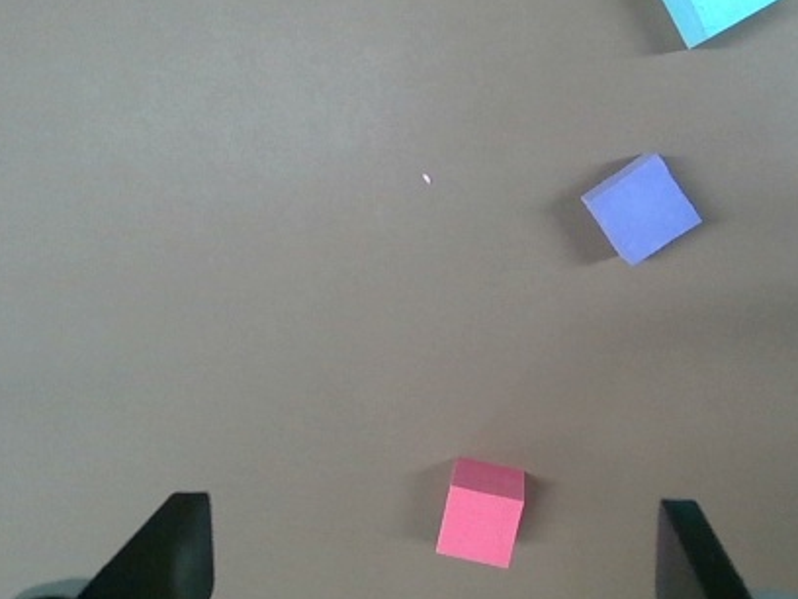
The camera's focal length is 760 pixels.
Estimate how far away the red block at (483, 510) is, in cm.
60.5
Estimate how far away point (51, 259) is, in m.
0.650
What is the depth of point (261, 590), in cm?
68.9
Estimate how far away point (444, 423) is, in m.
0.658
